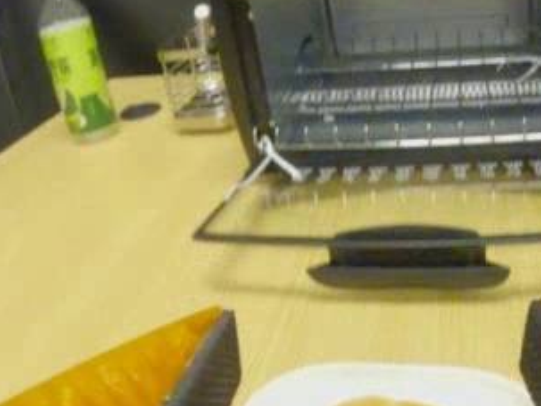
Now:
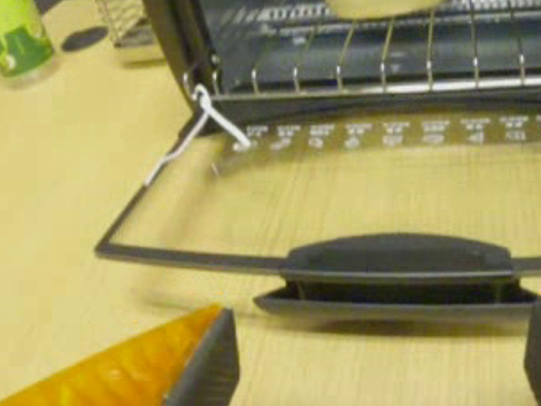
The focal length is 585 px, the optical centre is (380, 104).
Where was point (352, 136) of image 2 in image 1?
[373, 176]
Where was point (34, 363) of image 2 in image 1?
[121, 330]
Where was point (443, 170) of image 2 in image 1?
[437, 199]
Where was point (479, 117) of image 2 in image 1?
[463, 164]
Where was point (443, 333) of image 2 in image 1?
[436, 296]
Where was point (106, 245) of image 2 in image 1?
[197, 237]
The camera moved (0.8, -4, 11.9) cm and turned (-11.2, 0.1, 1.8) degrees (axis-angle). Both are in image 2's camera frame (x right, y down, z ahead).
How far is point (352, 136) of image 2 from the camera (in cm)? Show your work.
Same point in image 1: (373, 176)
Lens distortion: too large to triangulate
Depth ~ 33.6 cm
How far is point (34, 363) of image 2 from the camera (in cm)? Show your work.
Same point in image 1: (121, 330)
Lens distortion: too large to triangulate
Depth ~ 21.5 cm
